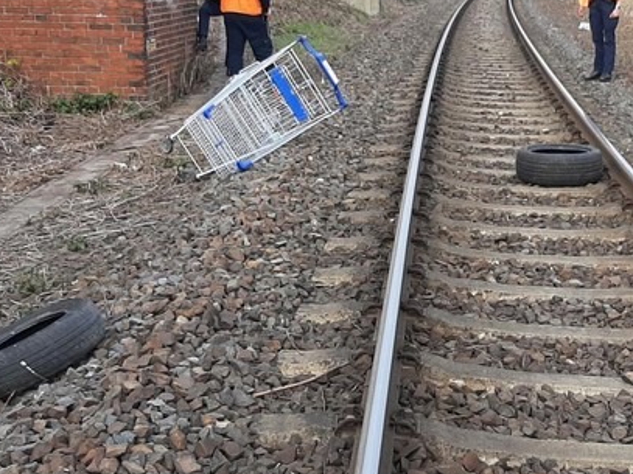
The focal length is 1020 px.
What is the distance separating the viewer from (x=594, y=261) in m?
5.40

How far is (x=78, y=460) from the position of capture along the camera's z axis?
11.9 feet

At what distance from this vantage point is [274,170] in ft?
26.0

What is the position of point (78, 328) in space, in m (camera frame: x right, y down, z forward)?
(-1.01, 0.39, 4.52)

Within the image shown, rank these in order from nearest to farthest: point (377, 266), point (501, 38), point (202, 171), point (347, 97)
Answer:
point (377, 266)
point (202, 171)
point (347, 97)
point (501, 38)

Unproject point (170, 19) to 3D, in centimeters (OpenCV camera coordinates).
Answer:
(-162, -243, 1149)

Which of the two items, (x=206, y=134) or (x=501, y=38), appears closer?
(x=206, y=134)

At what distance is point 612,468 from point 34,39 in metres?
8.69

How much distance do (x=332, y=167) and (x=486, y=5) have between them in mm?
27151

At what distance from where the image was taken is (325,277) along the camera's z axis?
525 centimetres

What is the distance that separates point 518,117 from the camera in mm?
10208

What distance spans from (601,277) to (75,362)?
103 inches

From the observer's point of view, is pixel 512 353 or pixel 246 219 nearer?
pixel 512 353

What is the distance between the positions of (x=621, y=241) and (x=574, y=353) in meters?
1.69

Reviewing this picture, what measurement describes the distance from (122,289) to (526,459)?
101 inches

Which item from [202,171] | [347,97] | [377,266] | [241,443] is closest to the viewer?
[241,443]

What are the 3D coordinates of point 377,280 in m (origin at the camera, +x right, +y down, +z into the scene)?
(0.31, 0.22, 5.12)

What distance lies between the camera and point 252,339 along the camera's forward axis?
4.53 m

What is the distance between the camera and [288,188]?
7223mm

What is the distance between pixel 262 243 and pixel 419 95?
5.92 metres

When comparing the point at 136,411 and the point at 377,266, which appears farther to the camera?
the point at 377,266

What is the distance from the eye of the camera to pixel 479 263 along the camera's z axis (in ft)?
18.0

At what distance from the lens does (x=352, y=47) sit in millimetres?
18296
